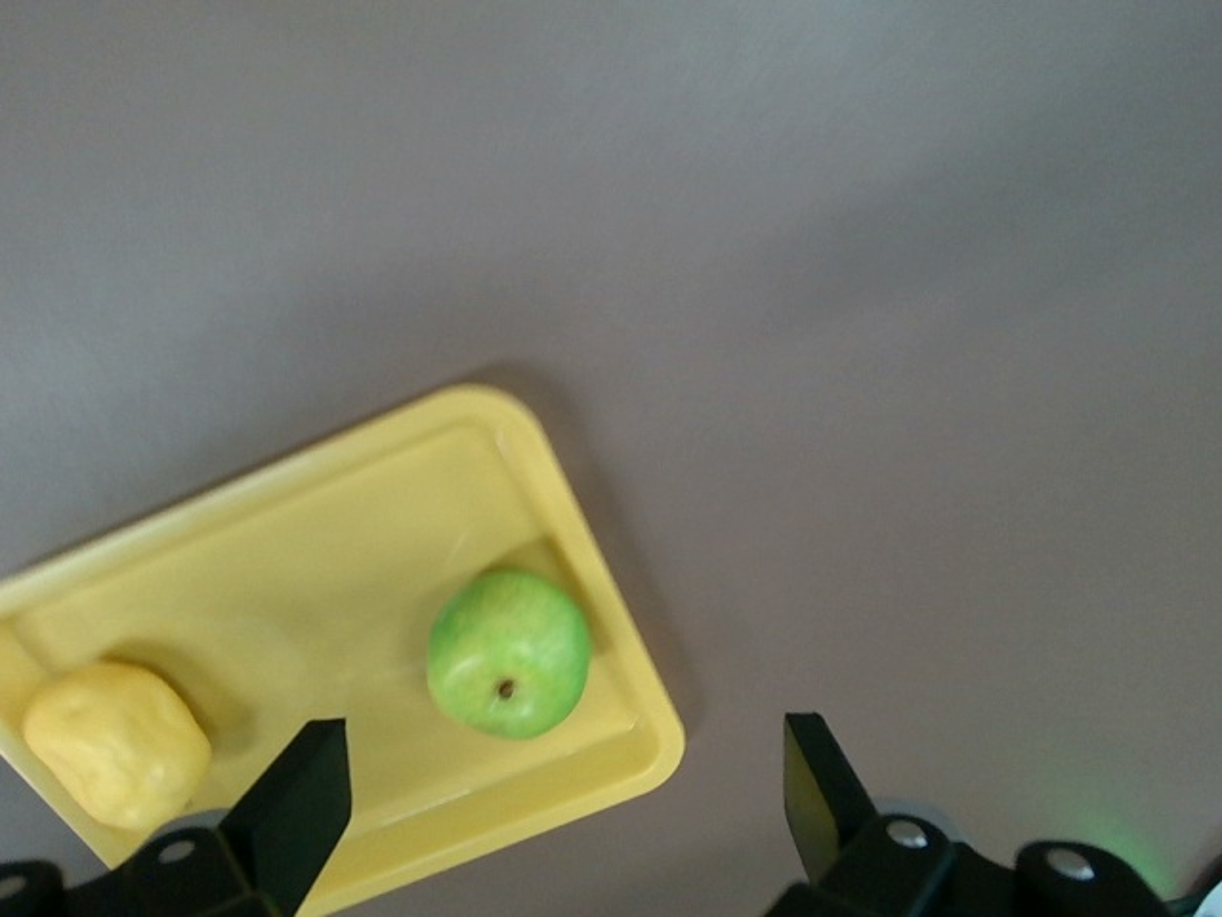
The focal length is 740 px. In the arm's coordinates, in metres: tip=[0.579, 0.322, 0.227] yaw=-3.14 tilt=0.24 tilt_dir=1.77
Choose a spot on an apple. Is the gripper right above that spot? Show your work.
Apple: at (508, 650)
Going straight down, the gripper lands at: (567, 423)
Error right in the picture ≈ -0.030 m
Error up in the picture ≈ -0.087 m
Picture right, in the arm's axes = (cos(yaw), sin(yaw)) = (cos(-3.14), sin(-3.14)) = (-1.000, -0.002)
Picture up, in the arm's axes = (-sin(yaw), cos(yaw)) = (0.002, -1.000)
Move = error right · picture right + error up · picture up = -0.030 · (-1.000, -0.002) + (-0.087) · (0.002, -1.000) = (0.030, 0.087) m
Target = tip + move = (0.579, 0.322) + (0.030, 0.087) = (0.609, 0.409) m
Distance to move = √(0.030² + 0.087²) = 0.092 m
Lined up (within 0.02 m)? 0.092 ≥ 0.02, so no
